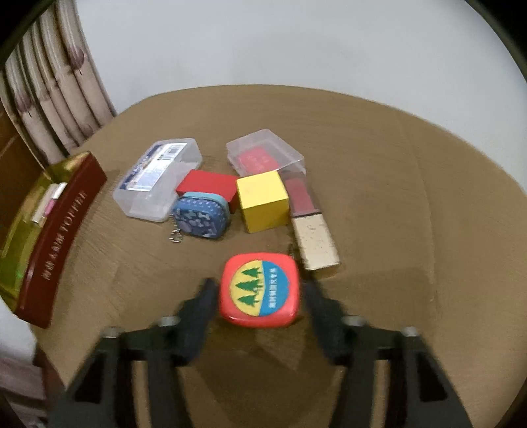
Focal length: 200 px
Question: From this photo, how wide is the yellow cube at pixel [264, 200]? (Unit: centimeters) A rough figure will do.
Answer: Approx. 3 centimeters

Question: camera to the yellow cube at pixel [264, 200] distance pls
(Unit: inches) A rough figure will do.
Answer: Approx. 5 inches

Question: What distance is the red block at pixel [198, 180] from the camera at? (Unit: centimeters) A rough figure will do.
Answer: Approx. 17 centimeters

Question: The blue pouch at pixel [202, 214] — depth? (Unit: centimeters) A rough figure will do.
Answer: Approx. 13 centimeters

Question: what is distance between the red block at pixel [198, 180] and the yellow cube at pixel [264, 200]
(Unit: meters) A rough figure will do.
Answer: Approx. 0.07 meters

